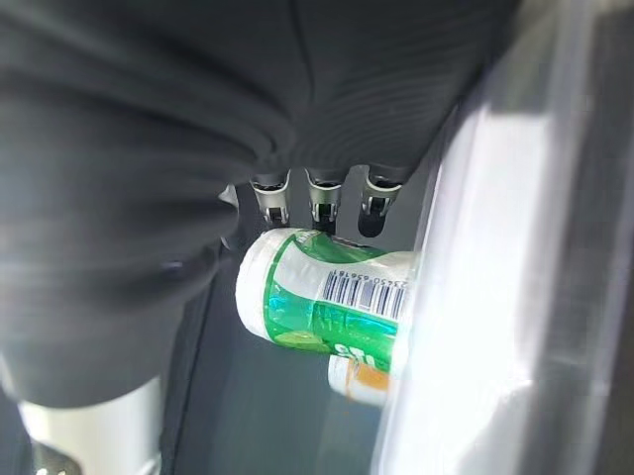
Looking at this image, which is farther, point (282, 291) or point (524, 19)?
point (282, 291)

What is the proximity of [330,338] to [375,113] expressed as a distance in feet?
0.265

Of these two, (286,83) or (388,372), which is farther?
(388,372)

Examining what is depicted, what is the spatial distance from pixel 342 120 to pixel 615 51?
62mm

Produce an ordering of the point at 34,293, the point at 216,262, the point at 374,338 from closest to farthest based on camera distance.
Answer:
the point at 34,293 < the point at 216,262 < the point at 374,338

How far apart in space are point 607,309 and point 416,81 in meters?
0.066

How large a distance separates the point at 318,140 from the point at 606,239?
0.071m

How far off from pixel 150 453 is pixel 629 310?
5.14 inches

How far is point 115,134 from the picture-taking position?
0.052 m

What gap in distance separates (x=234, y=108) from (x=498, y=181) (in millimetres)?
66

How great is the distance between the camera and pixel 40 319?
0.212 feet

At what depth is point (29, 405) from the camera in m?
0.074

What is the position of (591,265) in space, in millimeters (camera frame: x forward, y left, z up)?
(70, -65, -3)

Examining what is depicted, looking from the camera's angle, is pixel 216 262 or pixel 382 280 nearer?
pixel 216 262

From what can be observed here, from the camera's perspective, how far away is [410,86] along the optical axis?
0.236ft

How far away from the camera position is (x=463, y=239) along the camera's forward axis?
82 millimetres

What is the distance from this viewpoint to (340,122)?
0.263 feet

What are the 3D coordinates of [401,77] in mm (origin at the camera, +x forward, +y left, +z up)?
(69, -22, 39)

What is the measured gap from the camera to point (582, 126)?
0.071 metres

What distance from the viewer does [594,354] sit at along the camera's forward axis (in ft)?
0.223

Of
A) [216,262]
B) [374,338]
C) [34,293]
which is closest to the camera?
[34,293]

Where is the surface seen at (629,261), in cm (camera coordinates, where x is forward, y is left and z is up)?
(6.7, -7.2, -0.2)

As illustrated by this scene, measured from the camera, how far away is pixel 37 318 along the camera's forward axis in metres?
0.064
